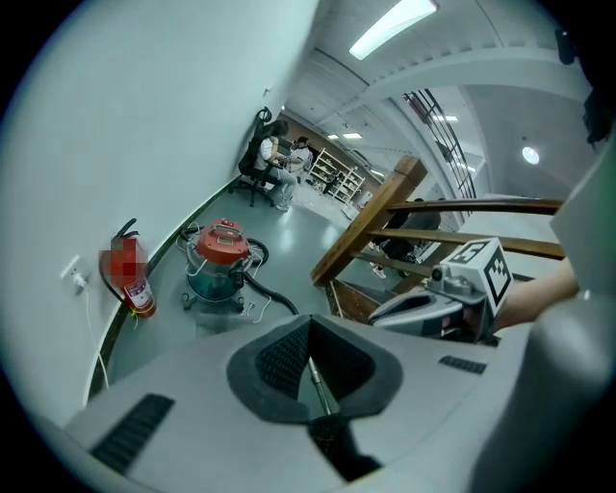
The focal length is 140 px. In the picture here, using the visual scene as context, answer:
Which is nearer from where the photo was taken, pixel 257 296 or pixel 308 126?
pixel 257 296

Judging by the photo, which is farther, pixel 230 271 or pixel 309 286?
pixel 309 286

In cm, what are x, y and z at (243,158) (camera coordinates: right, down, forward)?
(-77.6, -104.2, 150.9)

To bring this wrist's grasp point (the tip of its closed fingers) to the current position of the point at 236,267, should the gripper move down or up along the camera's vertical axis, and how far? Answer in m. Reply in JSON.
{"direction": "down", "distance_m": 0.037}

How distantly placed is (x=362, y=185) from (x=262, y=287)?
5.35 metres

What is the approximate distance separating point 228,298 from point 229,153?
1355mm

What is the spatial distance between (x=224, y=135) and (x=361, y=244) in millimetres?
1382

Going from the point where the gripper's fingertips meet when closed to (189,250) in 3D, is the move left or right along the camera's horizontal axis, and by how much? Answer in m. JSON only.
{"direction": "left", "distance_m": 0.520}

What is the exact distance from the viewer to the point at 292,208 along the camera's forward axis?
2.50 metres

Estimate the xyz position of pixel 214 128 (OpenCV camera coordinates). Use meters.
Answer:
(-0.600, -0.748, 0.683)

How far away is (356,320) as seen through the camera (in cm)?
93.6

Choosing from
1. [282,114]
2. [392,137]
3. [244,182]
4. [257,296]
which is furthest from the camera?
[282,114]

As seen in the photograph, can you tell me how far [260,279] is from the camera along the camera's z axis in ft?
3.43

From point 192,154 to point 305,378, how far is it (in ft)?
4.72

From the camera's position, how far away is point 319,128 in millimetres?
4453

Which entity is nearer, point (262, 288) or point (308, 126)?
point (262, 288)

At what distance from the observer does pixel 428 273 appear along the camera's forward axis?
60.6 centimetres

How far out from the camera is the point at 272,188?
214.8 cm

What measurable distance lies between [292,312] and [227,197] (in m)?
1.53

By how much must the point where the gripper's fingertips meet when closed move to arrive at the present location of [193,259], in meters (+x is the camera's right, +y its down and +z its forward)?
(-0.481, 0.007, 0.402)

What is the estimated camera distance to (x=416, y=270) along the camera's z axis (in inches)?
26.45

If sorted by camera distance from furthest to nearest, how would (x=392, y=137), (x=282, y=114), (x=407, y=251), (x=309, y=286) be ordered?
(x=282, y=114) > (x=392, y=137) > (x=407, y=251) > (x=309, y=286)

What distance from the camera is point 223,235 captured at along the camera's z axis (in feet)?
1.89

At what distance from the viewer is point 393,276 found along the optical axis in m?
2.70

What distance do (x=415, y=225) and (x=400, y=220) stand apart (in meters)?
0.24

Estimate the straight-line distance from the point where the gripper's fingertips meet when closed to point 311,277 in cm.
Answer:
129.9

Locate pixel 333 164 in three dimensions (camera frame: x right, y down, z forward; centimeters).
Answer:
(94.7, -297.0, 488.2)
